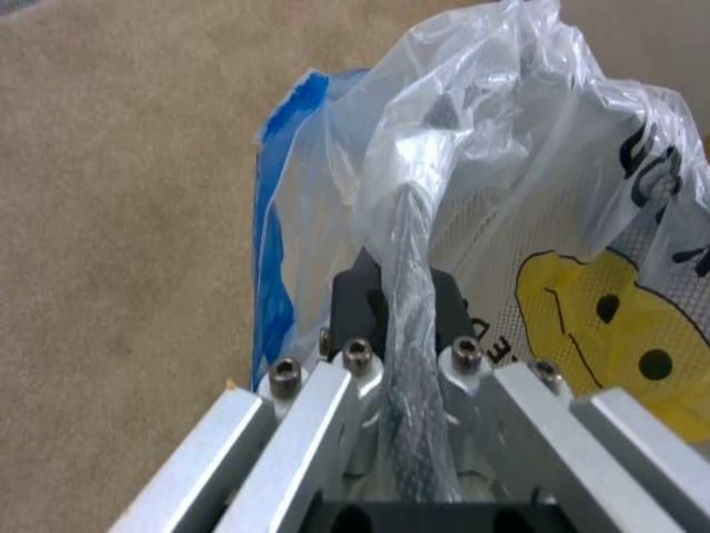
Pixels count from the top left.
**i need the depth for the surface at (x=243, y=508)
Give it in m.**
0.061

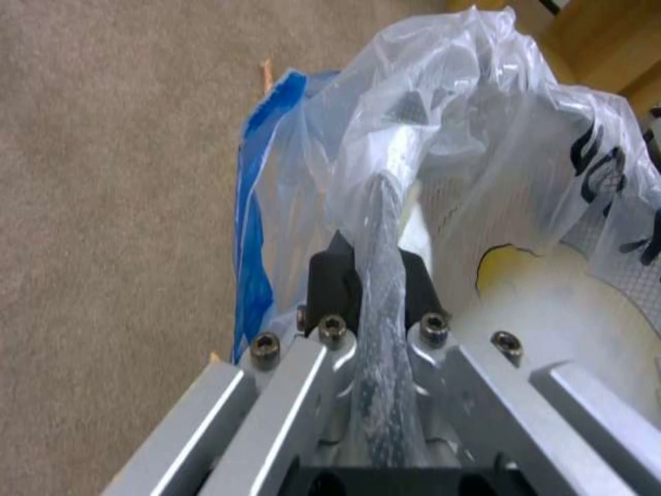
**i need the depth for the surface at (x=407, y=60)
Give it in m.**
0.146

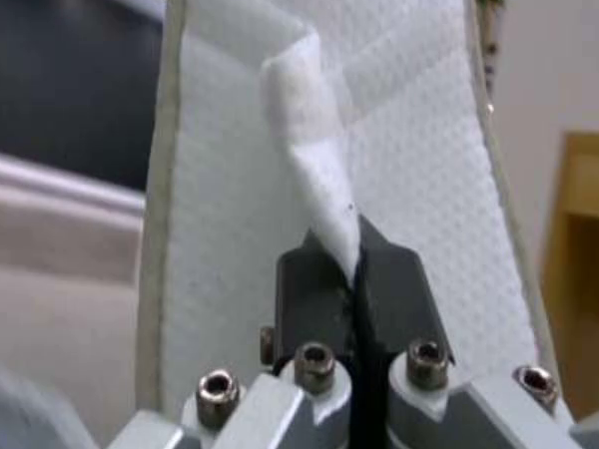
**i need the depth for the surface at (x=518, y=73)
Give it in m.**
1.462

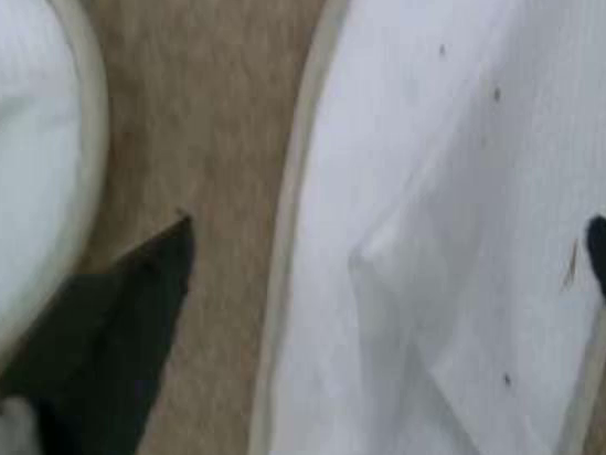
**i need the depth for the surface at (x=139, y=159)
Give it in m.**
0.185

